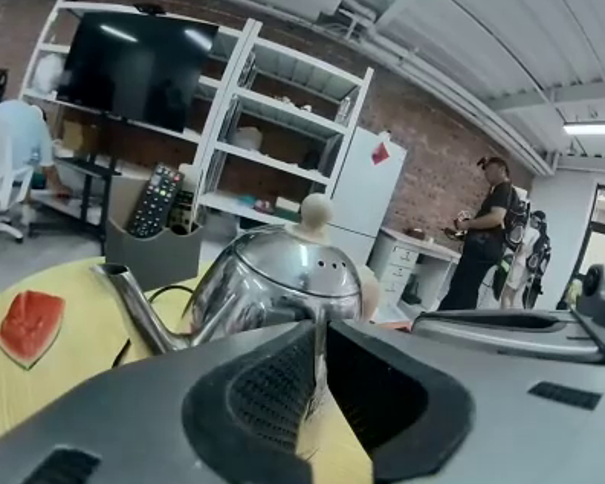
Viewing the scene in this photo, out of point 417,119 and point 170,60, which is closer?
point 170,60

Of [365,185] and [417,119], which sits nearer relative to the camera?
[365,185]

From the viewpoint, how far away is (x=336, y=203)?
1843 millimetres

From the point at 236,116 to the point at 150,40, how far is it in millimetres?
1027

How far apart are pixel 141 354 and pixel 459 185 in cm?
349.0

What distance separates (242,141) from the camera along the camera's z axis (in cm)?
182.3

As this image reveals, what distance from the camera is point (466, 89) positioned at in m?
2.26

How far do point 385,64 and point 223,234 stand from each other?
2.57 m

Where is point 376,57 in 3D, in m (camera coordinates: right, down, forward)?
(0.792, -2.007, 1.959)

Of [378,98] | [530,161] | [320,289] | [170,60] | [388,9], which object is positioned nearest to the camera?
[320,289]

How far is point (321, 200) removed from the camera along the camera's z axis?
0.15m

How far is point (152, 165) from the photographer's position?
2012 millimetres

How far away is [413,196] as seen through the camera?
102.51 inches

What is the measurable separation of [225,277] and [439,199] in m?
3.19

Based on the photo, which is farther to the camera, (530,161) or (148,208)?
(530,161)

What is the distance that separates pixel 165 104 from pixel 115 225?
4.307 feet

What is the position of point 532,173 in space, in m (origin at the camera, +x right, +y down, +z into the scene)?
(4.175, -1.120, 2.936)

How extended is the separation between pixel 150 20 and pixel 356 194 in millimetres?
1994

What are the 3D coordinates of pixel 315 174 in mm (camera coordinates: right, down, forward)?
(96, -510, 1699)

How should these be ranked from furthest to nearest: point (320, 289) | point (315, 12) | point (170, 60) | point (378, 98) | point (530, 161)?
point (530, 161) → point (378, 98) → point (315, 12) → point (170, 60) → point (320, 289)

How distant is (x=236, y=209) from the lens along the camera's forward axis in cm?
168.8

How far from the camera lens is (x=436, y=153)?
2.50 meters

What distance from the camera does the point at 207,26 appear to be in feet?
3.25
